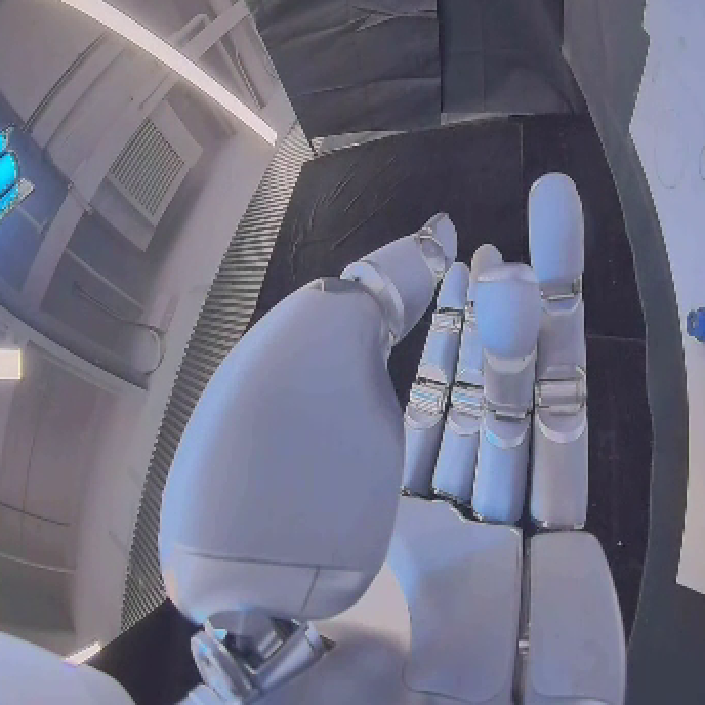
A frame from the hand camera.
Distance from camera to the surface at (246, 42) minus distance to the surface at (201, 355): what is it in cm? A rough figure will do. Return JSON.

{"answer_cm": 49}

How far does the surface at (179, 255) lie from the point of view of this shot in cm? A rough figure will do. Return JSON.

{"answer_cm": 163}

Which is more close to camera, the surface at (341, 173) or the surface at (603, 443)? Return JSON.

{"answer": "surface at (603, 443)"}

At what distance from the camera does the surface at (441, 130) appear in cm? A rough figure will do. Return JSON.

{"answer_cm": 99}

